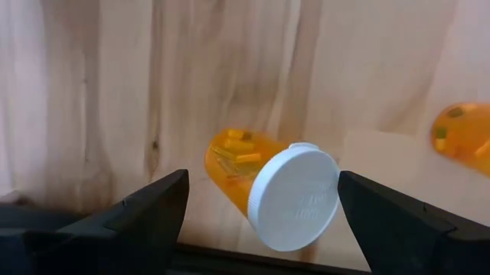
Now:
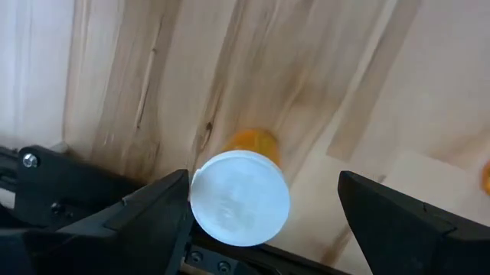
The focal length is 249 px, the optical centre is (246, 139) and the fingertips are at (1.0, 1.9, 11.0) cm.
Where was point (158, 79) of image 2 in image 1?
[95, 109]
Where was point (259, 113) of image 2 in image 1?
[200, 120]
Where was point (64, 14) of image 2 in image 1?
out of view
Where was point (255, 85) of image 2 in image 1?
[189, 95]
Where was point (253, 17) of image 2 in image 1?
[173, 29]
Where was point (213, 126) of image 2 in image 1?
[160, 144]
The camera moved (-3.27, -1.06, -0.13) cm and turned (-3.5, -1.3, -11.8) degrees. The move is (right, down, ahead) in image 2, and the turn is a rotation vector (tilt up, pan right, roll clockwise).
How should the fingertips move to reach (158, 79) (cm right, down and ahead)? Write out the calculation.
Match in image 1: (95, 109)
Lens distortion: small
Corrected for the turn = (95, 109) rotated by (3.5, 1.3, 11.8) degrees = (112, 64)
Shift in x = 112 - 158 = -46 px
Pixels from centre = 112 - 246 = -134 px
Depth = (focal length * move right - pixels from centre * move ahead) / shift = (249 * (-3.27) - (-134) * (-0.13)) / (-46) = (-814.23 - 17.42) / (-46) = -831.65 / (-46) = 18.1 cm
Right of the camera = (x - centre x) * depth / focal length = (158 - 246) * 18.1 / 249 = -6.4 cm
Down from the camera = (y - centre y) * depth / focal length = (79 - 139) * 18.1 / 249 = -4.4 cm
From the fingertips = (right, down, depth) - fingertips = (-6.4, -4.4, 18.1) - (1.0, 1.9, 11.0) = (-7.4, -6.3, 7.1) cm
Is that point where the fingertips would close? no
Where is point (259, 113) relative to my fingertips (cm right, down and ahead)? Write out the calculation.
Match in image 1: (200, 120)
Lens distortion: small
Corrected for the turn = (200, 120) rotated by (3.5, 1.3, 11.8) degrees = (212, 96)
Shift in x = 212 - 259 = -47 px
Pixels from centre = 212 - 246 = -34 px
Depth = (focal length * move right - pixels from centre * move ahead) / shift = (249 * (-3.27) - (-34) * (-0.13)) / (-47) = (-814.23 - 4.42) / (-47) = -818.65 / (-47) = 17.4 cm
Right of the camera = (x - centre x) * depth / focal length = (259 - 246) * 17.4 / 249 = 0.9 cm
Down from the camera = (y - centre y) * depth / focal length = (113 - 139) * 17.4 / 249 = -1.8 cm
From the fingertips = (right, down, depth) - fingertips = (0.9, -1.8, 17.4) - (1.0, 1.9, 11.0) = (-0.1, -3.7, 6.4) cm
Is that point where the fingertips would close? no
